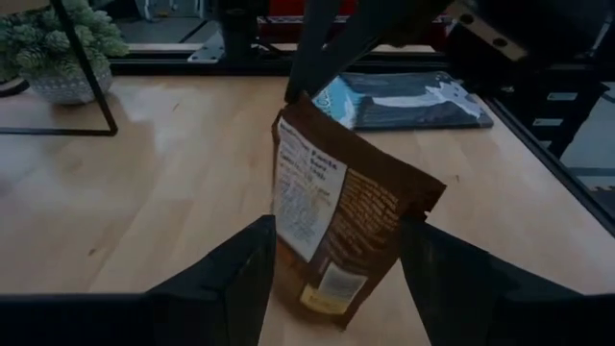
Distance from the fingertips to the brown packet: 0.6in.
